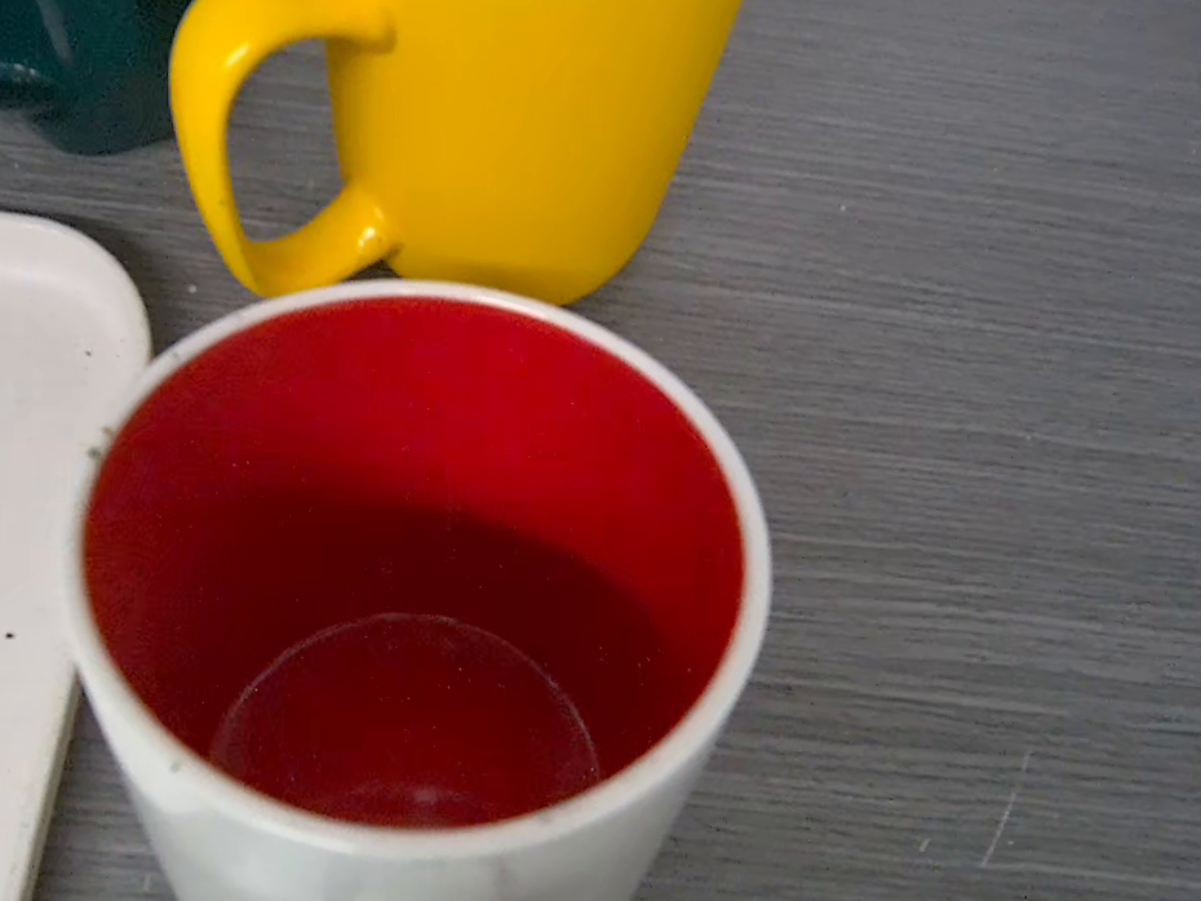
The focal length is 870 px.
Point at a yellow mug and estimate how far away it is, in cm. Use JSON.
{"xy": [541, 72], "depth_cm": 14.4}
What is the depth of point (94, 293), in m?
0.203
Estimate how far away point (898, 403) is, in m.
0.220
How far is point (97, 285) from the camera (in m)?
0.202
